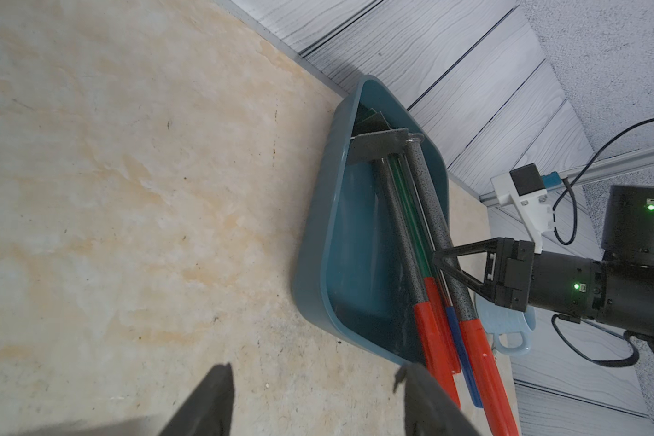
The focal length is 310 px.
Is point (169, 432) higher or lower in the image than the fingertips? In the image, point (169, 432) appears lower than the fingertips.
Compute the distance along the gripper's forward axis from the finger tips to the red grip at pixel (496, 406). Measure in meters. About 0.136 meters.
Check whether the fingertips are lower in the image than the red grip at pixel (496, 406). No.
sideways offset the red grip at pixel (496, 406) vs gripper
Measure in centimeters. 19.8 centimeters right, roughly.
